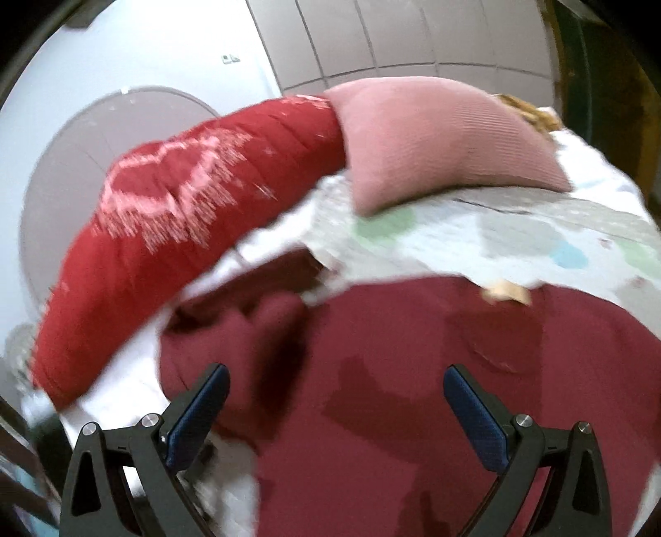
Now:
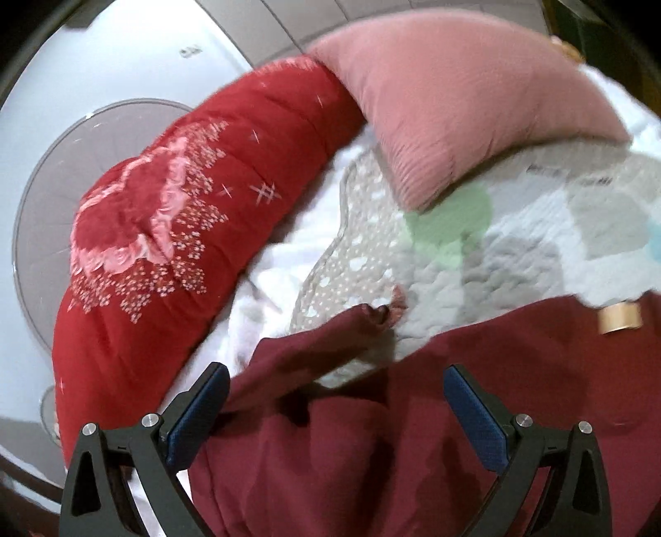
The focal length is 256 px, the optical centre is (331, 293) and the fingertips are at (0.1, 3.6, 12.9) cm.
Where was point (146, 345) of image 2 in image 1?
[152, 272]
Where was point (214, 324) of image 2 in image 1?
[203, 272]
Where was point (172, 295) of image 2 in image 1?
[183, 242]
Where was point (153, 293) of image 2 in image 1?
[170, 237]
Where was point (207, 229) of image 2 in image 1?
[220, 205]
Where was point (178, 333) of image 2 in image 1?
[177, 271]
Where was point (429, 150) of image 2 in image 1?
[375, 177]
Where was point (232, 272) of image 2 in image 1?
[227, 239]
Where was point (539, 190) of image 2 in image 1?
[458, 213]
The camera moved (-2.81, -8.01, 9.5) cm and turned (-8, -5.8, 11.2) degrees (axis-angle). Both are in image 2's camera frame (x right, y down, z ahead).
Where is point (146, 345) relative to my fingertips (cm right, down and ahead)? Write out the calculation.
Same point in image 1: (152, 272)
Lens distortion: too large to triangulate
Depth ≈ 21.6 cm
Right of the camera ≈ -19.7 cm
Down from the camera ≈ 5.5 cm
Offset = (right, down, depth) − fingertips = (-19.7, 5.5, 21.6) − (0.1, 3.6, 12.9) = (-19.8, 1.9, 8.7) cm
Between the fingers? no
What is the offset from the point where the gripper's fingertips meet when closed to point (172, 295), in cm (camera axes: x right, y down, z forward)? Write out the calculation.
Same point in image 1: (183, 242)
Lens distortion: too large to triangulate
Depth ≈ 23.0 cm
Right of the camera ≈ -16.7 cm
Down from the camera ≈ 0.1 cm
Offset = (right, down, depth) − fingertips = (-16.7, 0.1, 23.0) − (0.1, 3.6, 12.9) = (-16.8, -3.5, 10.1) cm
Between the fingers? no
